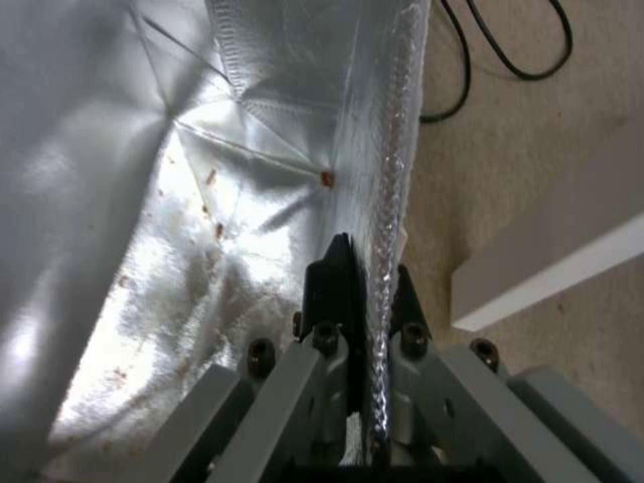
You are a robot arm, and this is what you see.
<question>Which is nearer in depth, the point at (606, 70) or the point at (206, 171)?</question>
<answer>the point at (206, 171)</answer>
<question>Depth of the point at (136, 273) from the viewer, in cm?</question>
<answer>32.3 cm</answer>
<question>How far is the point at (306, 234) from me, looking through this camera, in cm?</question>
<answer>35.2 cm</answer>
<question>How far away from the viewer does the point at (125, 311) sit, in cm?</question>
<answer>31.4 cm</answer>
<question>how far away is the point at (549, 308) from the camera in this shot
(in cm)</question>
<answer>35.0 cm</answer>
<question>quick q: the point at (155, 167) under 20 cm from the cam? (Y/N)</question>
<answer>N</answer>
